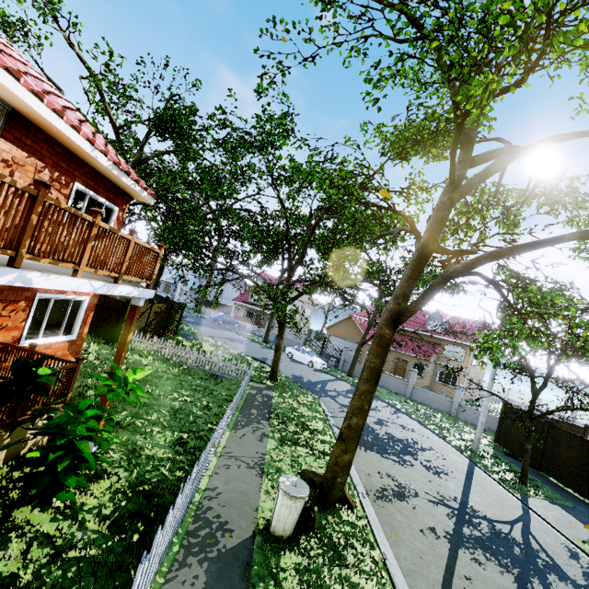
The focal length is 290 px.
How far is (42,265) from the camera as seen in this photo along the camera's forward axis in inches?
195

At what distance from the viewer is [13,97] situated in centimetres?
523

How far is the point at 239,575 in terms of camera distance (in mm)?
4734

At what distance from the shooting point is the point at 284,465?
8.56m

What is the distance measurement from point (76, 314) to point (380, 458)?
12000 millimetres

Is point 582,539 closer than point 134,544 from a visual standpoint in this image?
No

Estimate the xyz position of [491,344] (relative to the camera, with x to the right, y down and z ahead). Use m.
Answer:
(6.11, 1.55, 9.12)

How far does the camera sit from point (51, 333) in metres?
8.66

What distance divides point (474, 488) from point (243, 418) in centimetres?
903

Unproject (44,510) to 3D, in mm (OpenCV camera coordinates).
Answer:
(-3735, 3226, 4402)

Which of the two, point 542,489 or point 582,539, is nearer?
point 582,539

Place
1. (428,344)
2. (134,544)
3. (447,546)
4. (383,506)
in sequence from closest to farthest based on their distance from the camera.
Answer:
(134,544) < (447,546) < (383,506) < (428,344)

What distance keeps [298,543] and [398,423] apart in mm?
12695

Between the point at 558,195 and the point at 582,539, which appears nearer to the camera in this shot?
the point at 582,539

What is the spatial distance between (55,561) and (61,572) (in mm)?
173

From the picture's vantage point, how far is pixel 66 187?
7422 millimetres

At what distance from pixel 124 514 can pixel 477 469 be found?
14249 mm

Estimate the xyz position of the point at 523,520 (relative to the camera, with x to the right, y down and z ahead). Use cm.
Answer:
(746, 737, 961)

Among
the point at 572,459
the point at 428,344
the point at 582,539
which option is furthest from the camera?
the point at 428,344

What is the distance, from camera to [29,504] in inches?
174

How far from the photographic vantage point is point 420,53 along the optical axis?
679 cm

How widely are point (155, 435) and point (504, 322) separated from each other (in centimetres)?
1009

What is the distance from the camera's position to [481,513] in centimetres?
923
